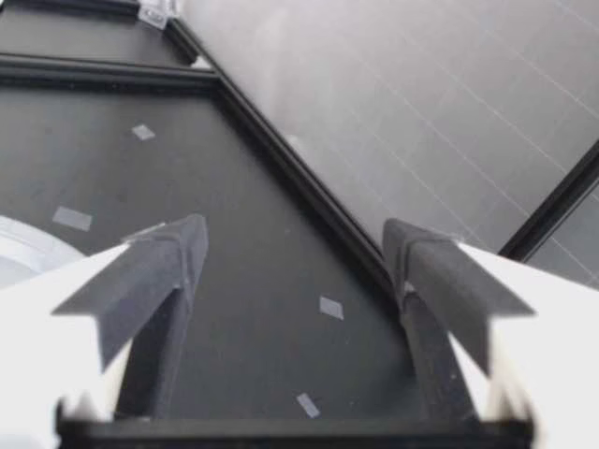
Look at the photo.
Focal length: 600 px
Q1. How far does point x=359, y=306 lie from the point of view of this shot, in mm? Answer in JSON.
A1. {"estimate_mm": 578}

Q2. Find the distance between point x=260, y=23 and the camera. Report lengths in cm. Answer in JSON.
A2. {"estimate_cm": 77}

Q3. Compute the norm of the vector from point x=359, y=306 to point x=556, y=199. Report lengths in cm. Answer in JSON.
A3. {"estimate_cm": 20}

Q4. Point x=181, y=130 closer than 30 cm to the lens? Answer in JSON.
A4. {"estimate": false}

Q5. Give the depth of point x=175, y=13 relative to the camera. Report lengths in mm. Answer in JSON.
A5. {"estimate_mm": 884}

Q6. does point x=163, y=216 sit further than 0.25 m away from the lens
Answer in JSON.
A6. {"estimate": true}

